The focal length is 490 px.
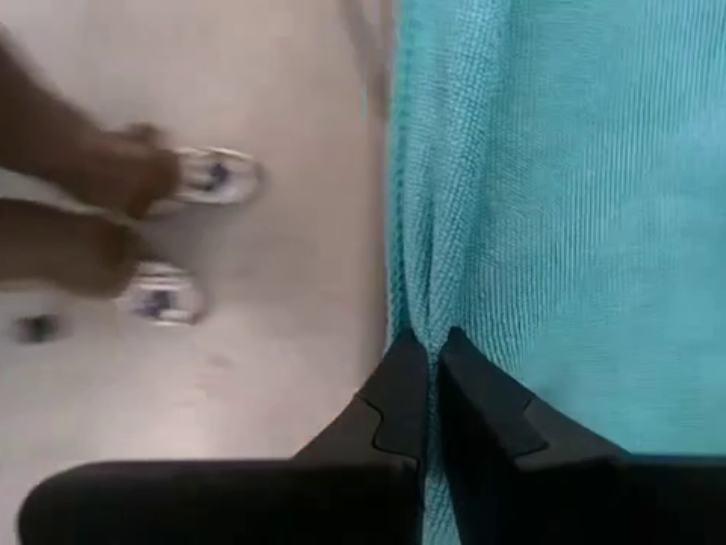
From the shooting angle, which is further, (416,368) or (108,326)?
(108,326)

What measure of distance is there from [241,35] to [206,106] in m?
0.024

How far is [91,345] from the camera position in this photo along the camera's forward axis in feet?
0.520

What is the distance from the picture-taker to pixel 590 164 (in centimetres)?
13.0

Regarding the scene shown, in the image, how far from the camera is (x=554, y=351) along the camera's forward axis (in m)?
0.126

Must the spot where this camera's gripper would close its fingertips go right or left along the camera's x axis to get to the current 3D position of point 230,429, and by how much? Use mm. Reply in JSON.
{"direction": "left", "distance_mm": 55}

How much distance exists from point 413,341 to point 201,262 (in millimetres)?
81

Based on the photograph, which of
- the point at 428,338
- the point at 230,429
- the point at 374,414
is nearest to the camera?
the point at 374,414

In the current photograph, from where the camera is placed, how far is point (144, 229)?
0.158 m

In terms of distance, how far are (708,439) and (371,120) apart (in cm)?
12.5

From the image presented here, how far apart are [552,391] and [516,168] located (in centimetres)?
5.9

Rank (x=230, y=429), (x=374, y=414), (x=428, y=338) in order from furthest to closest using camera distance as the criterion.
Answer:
(x=230, y=429)
(x=428, y=338)
(x=374, y=414)

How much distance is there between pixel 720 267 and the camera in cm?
12.9

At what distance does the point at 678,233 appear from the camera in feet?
0.423

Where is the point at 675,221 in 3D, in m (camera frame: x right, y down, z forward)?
(0.086, -0.014, 0.129)

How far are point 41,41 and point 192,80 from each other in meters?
0.061

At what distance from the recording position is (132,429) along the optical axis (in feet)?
0.502

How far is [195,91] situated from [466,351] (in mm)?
119

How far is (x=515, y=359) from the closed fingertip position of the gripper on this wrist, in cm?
2.8

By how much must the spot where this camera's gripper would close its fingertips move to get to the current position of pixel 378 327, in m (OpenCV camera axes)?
(-0.012, -0.004, 0.029)

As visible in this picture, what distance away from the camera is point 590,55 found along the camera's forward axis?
12.9 cm

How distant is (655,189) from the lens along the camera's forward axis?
0.129 m

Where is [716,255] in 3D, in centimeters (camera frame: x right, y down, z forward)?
(9.7, -0.5, 12.9)

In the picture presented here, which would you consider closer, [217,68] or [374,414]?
[374,414]

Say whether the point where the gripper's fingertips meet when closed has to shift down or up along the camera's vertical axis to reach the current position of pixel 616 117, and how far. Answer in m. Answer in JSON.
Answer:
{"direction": "up", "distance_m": 0.061}

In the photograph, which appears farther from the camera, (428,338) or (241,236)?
(241,236)

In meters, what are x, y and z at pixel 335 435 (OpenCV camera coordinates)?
(-0.003, 0.021, 0.062)
